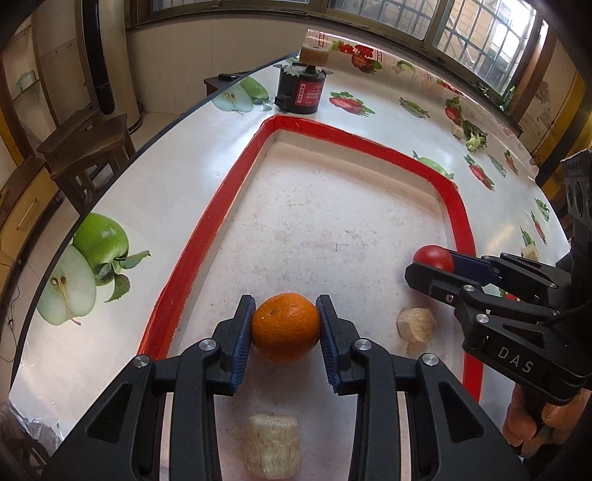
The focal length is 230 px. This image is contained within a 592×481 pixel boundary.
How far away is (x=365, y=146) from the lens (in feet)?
0.645

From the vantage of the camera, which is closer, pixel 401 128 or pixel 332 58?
pixel 401 128

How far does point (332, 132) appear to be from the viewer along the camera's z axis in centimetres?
19.4

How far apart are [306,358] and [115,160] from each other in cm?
152.6

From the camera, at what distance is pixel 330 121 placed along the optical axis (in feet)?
0.848

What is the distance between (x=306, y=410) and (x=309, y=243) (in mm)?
109

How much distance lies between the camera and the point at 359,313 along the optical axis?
0.137 meters

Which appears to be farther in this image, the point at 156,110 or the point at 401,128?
the point at 156,110

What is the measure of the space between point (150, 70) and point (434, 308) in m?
2.019

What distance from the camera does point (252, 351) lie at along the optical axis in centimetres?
11.7

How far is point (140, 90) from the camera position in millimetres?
1285

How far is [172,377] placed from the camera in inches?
2.48

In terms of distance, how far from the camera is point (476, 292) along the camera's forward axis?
0.084 metres

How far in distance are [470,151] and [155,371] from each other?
55.5cm

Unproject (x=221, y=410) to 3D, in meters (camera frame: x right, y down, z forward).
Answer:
(-0.034, 0.092, 0.097)

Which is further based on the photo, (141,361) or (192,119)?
(192,119)

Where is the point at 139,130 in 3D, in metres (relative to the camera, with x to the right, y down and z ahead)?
(-1.145, -0.890, 1.370)

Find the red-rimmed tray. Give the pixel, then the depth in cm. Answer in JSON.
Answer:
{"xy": [207, 218], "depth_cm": 12.5}
